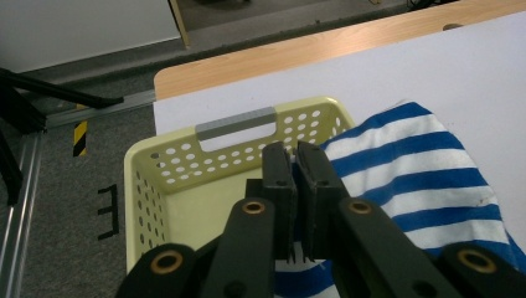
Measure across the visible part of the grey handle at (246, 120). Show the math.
Physical size ≈ 7.9 cm
Edges: (196, 133), (276, 113)
Size in pixels = sqrt((276 - 196)^2 + (133 - 113)^2) = 82 px
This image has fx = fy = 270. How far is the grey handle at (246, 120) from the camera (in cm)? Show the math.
Distance from the camera = focal length * physical size / size in pixels = 270 * 7.9 / 82 = 26.0 cm
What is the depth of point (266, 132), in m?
0.353
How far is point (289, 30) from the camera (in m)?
1.480
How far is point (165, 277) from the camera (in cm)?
5.3
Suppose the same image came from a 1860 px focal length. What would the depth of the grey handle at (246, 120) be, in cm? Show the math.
Distance from the camera = focal length * physical size / size in pixels = 1860 * 7.9 / 82 = 179.2 cm
